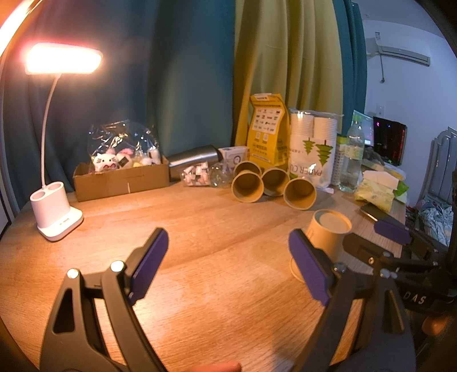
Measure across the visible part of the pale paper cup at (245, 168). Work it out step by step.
Actual size ≈ 6.8 cm
Endpoints: (234, 168), (259, 168)
Size in the image = 259 − 234 = 25 px
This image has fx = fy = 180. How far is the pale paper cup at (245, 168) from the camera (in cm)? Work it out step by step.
Distance from the camera = focal length × actual size ÷ size in the image = 180 × 6.8 ÷ 25 = 49.0 cm
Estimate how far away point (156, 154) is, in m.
0.46
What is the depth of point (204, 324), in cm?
13.5
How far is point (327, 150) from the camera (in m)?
0.42
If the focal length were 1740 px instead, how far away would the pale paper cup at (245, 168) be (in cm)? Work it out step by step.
Distance from the camera = focal length × actual size ÷ size in the image = 1740 × 6.8 ÷ 25 = 473.3 cm
